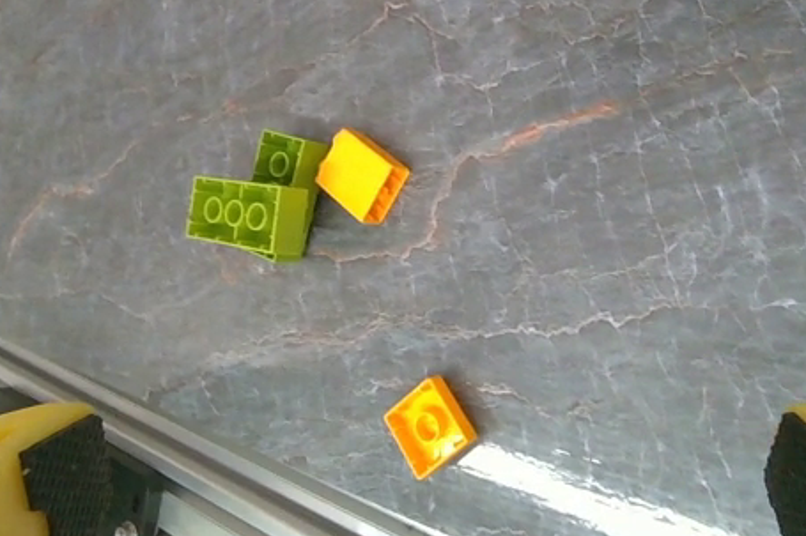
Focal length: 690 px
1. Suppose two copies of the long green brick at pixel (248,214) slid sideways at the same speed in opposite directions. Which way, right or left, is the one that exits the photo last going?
right
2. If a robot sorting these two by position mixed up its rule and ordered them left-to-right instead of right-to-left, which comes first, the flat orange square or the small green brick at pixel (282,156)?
the small green brick
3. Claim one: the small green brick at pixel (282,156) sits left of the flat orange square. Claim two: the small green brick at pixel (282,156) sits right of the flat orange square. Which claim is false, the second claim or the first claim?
the second claim
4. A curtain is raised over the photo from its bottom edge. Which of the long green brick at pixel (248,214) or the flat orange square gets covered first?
the flat orange square
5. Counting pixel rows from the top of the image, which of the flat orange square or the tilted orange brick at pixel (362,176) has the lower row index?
the tilted orange brick
